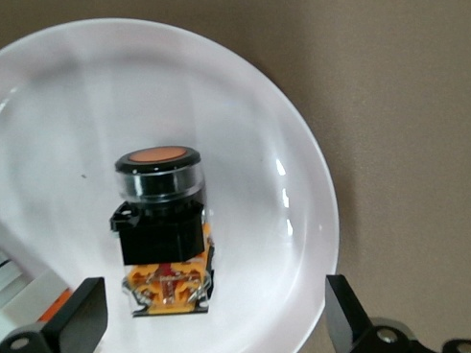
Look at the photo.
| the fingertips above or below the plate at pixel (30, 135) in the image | below |
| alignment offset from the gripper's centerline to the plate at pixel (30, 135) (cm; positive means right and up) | -8.3, 6.4 |
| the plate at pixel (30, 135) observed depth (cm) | 16.6 |
